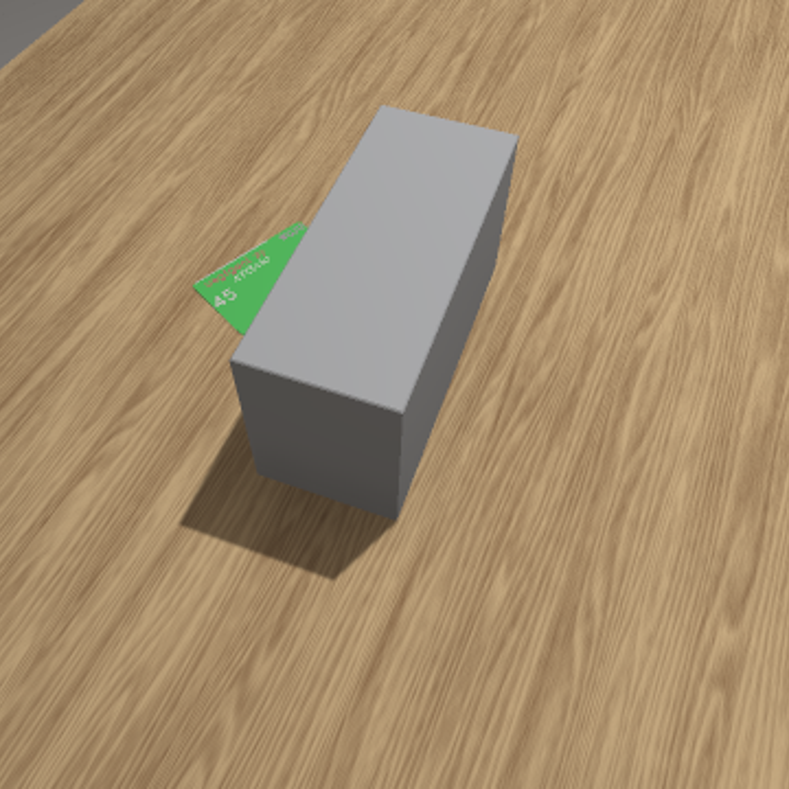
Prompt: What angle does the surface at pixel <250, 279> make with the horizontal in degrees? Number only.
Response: 0

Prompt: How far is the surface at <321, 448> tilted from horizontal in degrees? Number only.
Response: 90

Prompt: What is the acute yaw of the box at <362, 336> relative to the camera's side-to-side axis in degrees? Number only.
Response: 71

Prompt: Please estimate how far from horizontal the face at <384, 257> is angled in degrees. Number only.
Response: 0

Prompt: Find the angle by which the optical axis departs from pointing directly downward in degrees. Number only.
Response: 35

